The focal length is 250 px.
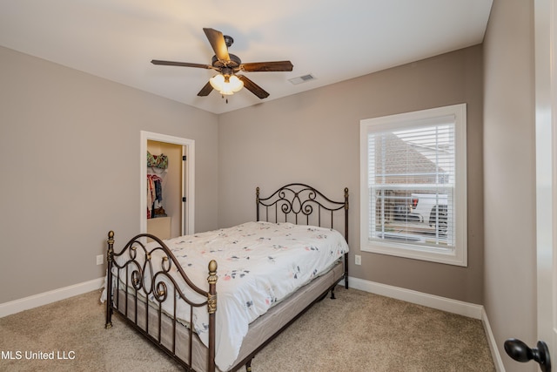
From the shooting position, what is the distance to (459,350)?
1.97 m

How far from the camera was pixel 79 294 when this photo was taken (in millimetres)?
2959

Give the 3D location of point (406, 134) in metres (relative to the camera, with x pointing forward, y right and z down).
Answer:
(2.83, 1.45, -0.59)

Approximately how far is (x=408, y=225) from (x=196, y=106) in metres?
3.71

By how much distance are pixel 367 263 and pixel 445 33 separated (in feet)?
8.28

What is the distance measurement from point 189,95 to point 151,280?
9.44 feet

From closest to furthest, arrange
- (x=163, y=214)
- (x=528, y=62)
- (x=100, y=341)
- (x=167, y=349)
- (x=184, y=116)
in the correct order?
1. (x=528, y=62)
2. (x=167, y=349)
3. (x=100, y=341)
4. (x=184, y=116)
5. (x=163, y=214)

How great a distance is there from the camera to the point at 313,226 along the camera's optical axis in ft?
11.5

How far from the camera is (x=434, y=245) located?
2.66 m

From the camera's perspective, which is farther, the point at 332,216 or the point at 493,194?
the point at 332,216

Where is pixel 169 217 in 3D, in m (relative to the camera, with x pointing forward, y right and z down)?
(5.10, -2.24, 0.64)

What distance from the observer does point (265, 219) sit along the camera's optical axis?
4.06 meters

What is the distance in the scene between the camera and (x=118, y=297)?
88.0 inches

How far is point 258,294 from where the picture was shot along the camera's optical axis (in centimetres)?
164

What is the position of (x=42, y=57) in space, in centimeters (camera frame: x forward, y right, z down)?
(269, -256, -140)

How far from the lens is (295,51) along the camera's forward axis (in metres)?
2.62

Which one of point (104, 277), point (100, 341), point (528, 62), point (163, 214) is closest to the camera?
point (528, 62)

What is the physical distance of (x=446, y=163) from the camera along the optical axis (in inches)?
102

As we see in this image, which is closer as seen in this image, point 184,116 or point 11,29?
point 11,29

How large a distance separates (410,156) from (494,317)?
163cm

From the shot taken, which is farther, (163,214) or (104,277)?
(163,214)

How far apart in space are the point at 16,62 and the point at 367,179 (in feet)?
13.2

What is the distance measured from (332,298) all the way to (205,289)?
1.82 metres
